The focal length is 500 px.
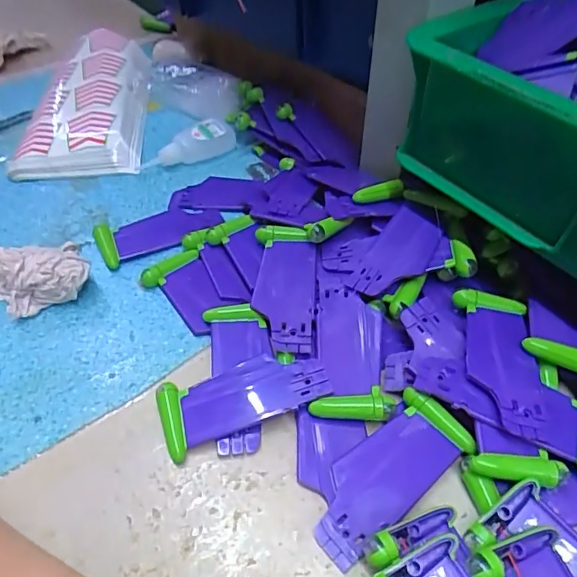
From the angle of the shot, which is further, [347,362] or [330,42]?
[330,42]

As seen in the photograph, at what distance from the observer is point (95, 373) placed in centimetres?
29.3

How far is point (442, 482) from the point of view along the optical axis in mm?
245

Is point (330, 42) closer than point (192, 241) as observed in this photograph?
No

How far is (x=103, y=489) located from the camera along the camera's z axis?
0.252 m

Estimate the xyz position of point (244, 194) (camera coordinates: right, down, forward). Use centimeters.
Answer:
(-3.5, -7.3, 39.2)

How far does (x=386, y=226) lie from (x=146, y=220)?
0.584 ft

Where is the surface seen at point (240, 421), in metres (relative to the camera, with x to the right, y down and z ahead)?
(-0.025, 0.070, 0.265)

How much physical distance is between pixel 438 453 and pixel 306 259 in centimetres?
14.0

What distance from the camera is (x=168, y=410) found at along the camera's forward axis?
0.272 m

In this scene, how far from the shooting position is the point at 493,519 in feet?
0.736

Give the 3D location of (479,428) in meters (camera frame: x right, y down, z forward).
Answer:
(0.094, 0.069, 0.249)

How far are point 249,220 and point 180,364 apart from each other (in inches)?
4.46

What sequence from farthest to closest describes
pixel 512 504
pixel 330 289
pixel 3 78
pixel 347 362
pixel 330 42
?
pixel 3 78 → pixel 330 42 → pixel 330 289 → pixel 347 362 → pixel 512 504

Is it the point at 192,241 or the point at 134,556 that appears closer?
the point at 134,556

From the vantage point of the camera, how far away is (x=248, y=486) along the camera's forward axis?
252 millimetres

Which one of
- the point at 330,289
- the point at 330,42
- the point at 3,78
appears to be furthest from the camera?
the point at 3,78

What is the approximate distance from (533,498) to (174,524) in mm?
166

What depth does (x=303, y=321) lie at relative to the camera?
0.296 metres

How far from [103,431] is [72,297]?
0.094 metres

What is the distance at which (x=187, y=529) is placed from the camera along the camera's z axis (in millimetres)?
238

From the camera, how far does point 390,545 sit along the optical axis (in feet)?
0.704

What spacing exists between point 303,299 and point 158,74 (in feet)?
1.045
